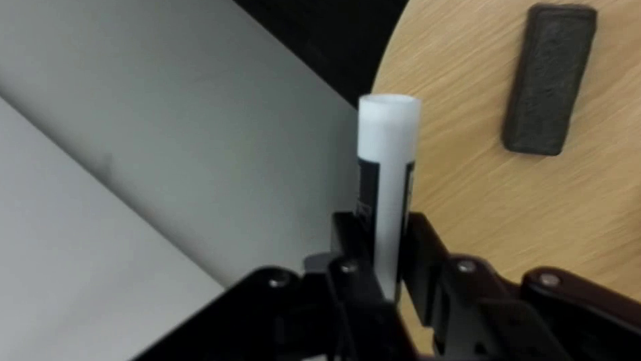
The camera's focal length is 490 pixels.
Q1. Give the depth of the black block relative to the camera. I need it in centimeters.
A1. 43 cm.

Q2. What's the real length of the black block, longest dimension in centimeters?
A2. 13 cm.

